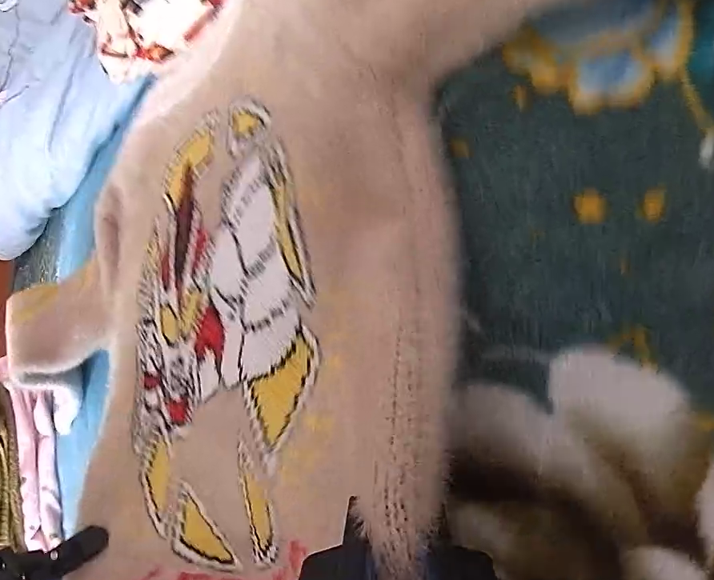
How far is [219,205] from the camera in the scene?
0.237 metres

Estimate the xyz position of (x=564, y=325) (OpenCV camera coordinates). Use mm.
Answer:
(58, 9, 130)

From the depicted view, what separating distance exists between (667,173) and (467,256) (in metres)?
0.070

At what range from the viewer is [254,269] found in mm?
202

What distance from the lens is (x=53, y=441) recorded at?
22.04 inches

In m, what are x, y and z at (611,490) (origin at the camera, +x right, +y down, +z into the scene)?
(0.068, 0.051, 0.111)

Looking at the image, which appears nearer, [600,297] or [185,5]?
[600,297]

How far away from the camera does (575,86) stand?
14.0cm

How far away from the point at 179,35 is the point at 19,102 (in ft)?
1.173

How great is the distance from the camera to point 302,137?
0.195 m

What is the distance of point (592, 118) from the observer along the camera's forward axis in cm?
13.4

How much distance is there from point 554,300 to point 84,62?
2.032 ft

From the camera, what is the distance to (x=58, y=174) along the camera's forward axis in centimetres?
56.3

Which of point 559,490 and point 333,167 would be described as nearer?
point 559,490

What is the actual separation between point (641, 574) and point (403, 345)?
0.093m

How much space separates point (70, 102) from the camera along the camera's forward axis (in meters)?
0.510

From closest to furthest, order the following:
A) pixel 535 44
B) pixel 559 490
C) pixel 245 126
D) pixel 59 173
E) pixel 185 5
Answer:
pixel 559 490, pixel 535 44, pixel 245 126, pixel 185 5, pixel 59 173

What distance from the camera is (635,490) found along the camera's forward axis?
0.107 meters

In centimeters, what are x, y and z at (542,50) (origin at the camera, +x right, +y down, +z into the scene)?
(6.2, -8.8, 15.1)

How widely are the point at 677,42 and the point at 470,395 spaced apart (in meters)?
0.134

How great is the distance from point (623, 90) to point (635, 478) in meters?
0.114

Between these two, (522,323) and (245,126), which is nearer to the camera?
(522,323)

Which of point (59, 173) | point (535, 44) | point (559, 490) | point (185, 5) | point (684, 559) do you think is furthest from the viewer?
point (59, 173)
